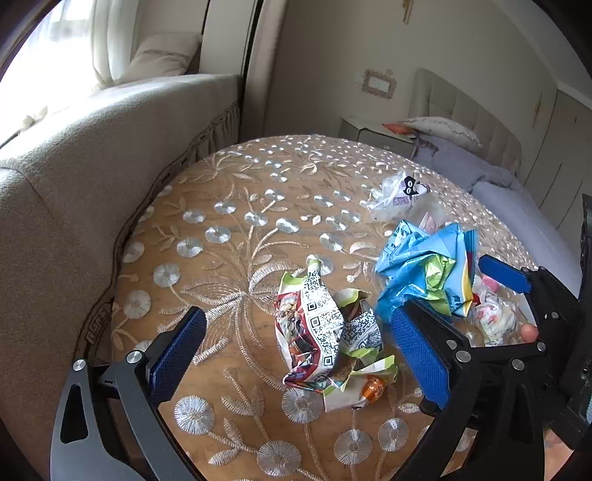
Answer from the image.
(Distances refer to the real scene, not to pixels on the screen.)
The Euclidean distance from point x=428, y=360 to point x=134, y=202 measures 10.9 in.
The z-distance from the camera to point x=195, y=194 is 9.3 in.
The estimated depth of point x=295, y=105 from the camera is 53.9 in.
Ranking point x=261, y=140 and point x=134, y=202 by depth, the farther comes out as point x=261, y=140.
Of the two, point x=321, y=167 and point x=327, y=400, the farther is point x=321, y=167.
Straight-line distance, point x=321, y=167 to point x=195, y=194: 7.9 in.
